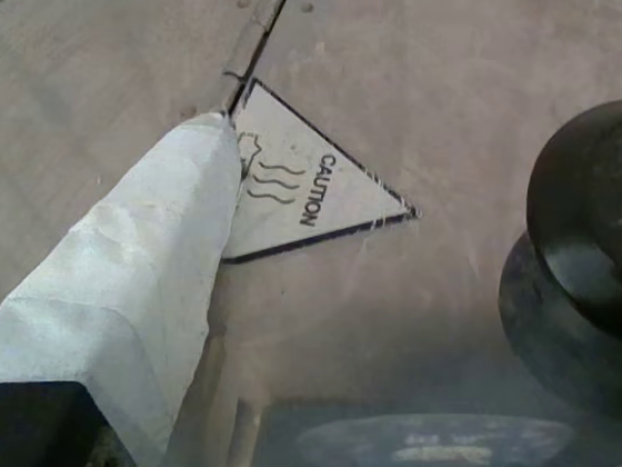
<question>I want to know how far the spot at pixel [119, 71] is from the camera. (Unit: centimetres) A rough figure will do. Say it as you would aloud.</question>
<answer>fifteen centimetres</answer>
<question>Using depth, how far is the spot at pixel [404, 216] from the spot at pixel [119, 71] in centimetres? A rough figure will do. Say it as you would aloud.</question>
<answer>six centimetres</answer>
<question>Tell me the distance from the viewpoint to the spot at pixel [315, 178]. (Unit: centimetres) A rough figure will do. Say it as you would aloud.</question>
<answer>fourteen centimetres</answer>
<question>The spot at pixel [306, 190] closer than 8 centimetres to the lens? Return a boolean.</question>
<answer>false</answer>
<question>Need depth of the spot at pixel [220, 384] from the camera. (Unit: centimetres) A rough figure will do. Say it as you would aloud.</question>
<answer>thirteen centimetres</answer>
